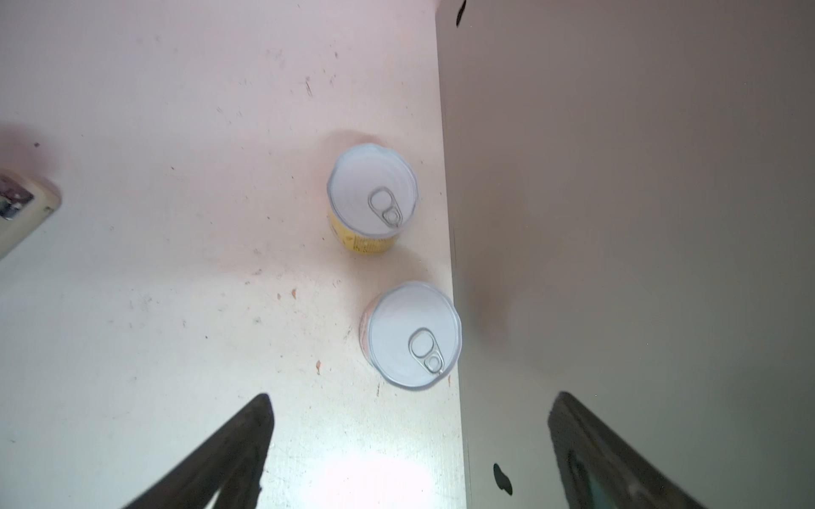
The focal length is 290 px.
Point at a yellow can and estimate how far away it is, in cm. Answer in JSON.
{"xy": [372, 183], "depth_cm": 23.0}
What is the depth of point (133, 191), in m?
0.239
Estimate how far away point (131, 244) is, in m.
0.231
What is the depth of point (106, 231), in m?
0.229
